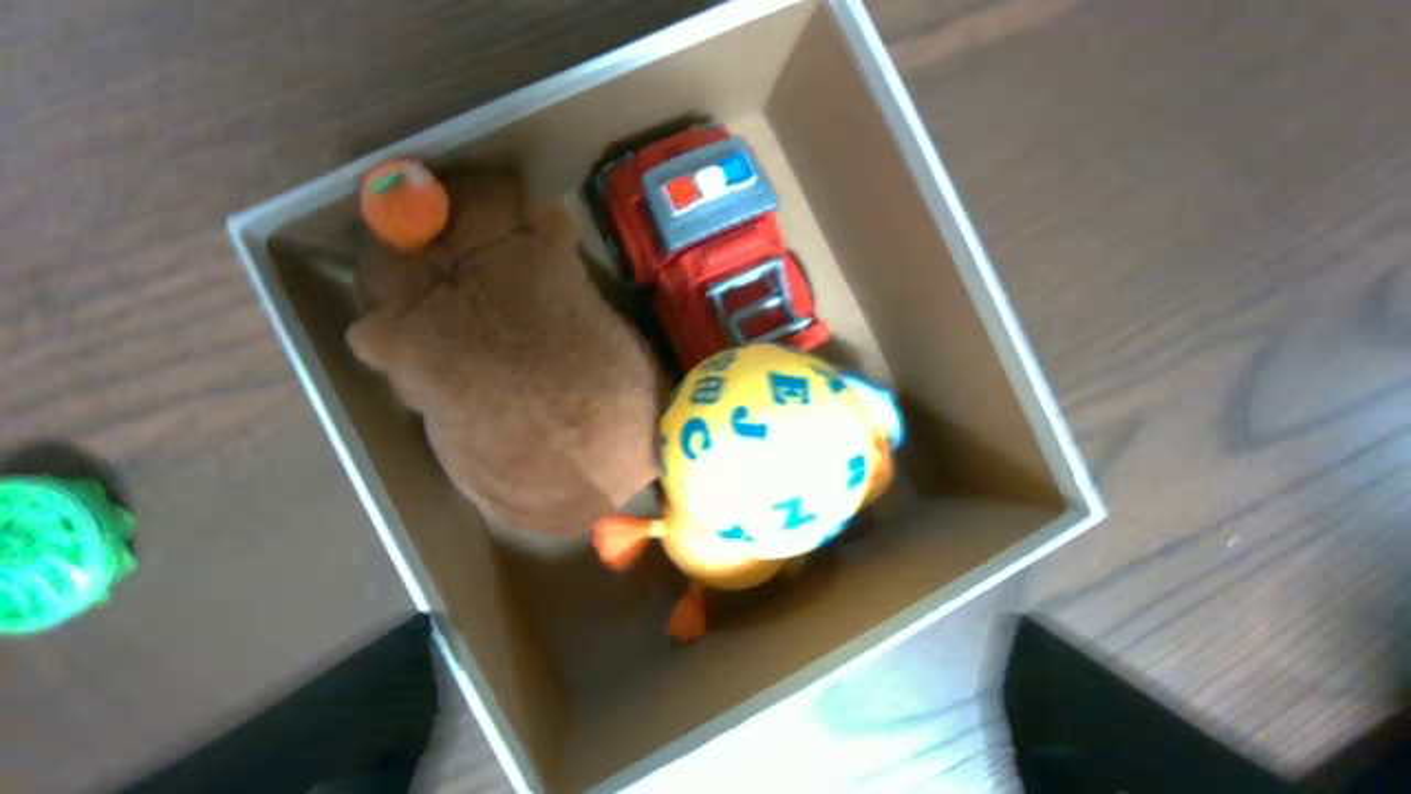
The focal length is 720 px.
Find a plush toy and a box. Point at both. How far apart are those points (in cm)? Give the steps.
Plush toy: pixel (781, 428), depth: about 19.8 cm
Box: pixel (596, 702), depth: about 26.7 cm
Offset across the image: about 12.2 cm
Depth offset = 26.7 - 19.8 = 6.9 cm
Total distance = sqrt(offset across the image^2 + depth offset^2) = sqrt(12.2^2 + 6.9^2) = 14.0 cm
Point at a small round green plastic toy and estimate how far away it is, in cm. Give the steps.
Position in the image: (67, 530)
Edges: (68, 479), (68, 618)
Size in the image = 618 - 479 = 139 px
Physical size: about 4.8 cm
Depth = focal length * physical size / size in the image = 720 * 4.8 / 139 = 24.9 cm
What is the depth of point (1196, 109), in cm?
33.8
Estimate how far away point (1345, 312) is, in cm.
34.8
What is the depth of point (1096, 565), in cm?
32.6
